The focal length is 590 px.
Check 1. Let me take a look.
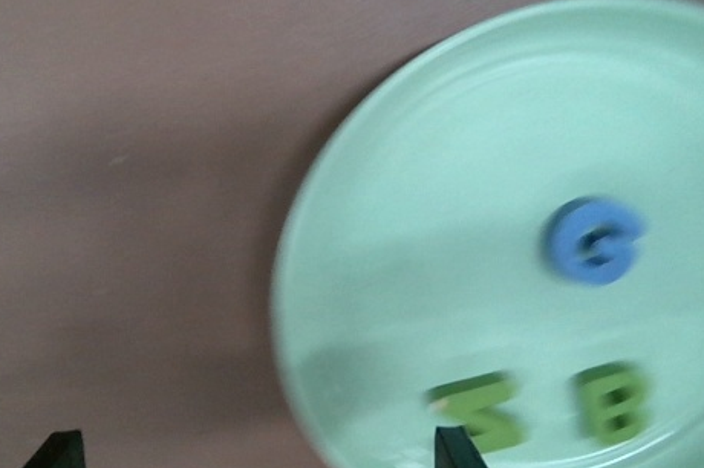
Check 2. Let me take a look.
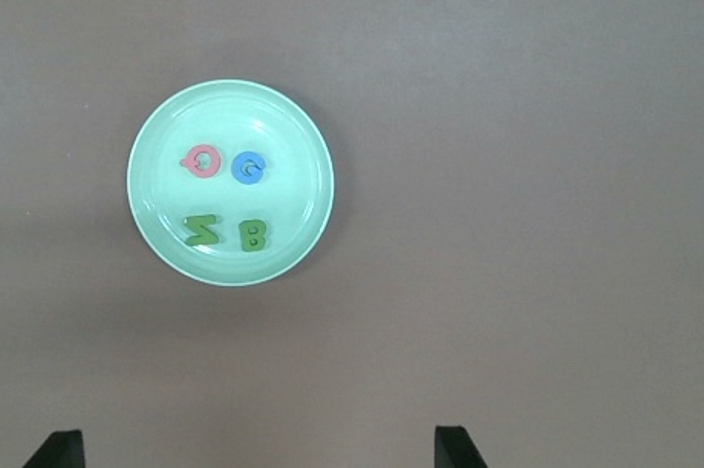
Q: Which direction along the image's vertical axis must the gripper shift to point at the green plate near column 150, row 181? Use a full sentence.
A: In the wrist camera image, pointing straight at the green plate near column 150, row 181 requires the gripper to move up.
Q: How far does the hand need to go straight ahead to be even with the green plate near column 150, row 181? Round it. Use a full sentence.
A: In the gripper's forward direction, the gap from the tips to the green plate near column 150, row 181 measures 43 cm.
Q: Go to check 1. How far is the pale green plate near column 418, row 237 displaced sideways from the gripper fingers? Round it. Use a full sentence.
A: The arm's lateral step to align the jaws with the pale green plate near column 418, row 237 is 5 cm to the right.
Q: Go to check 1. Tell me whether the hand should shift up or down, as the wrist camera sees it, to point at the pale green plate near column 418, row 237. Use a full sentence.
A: To be aimed dead at the pale green plate near column 418, row 237, I should move in my camera view up.
